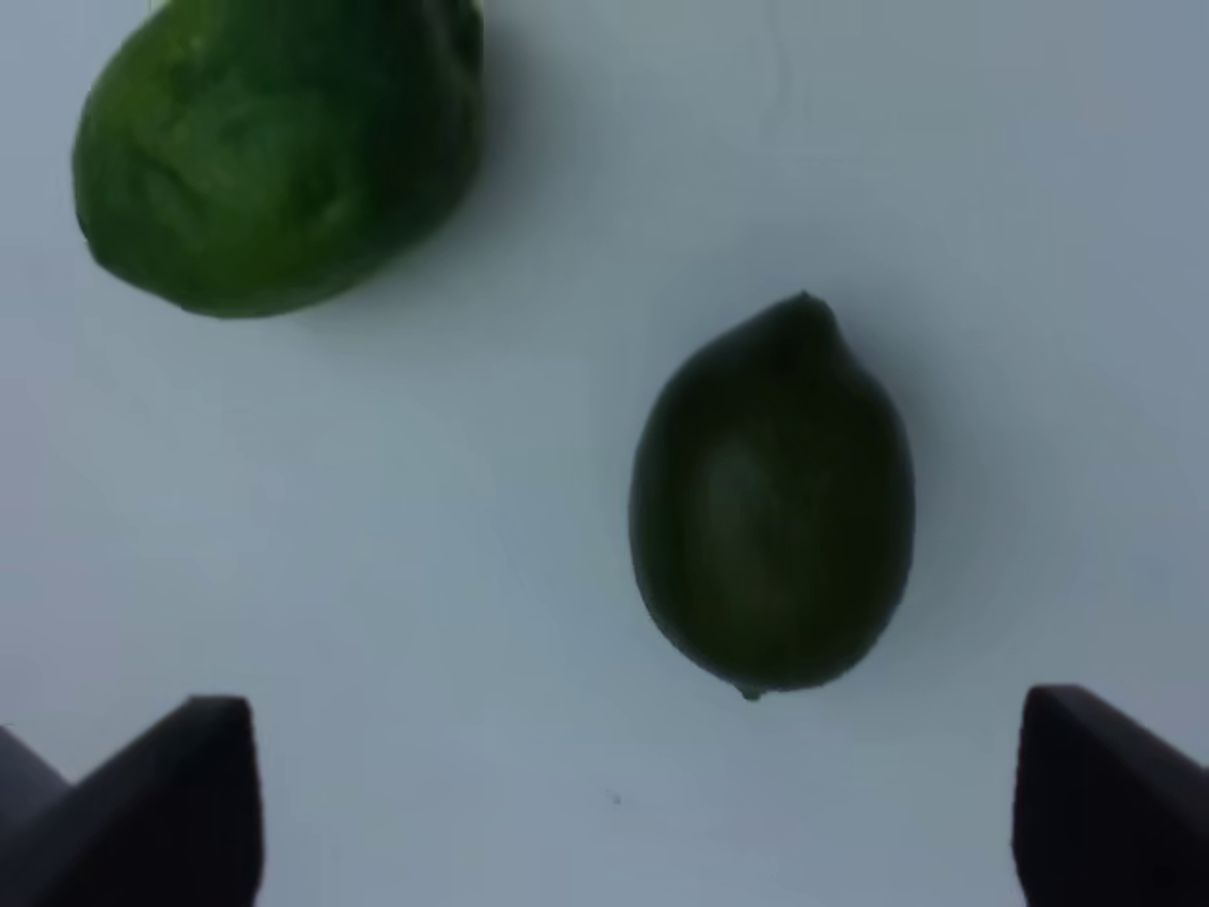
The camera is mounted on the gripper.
camera depth of the dark green oval fruit:
8 in
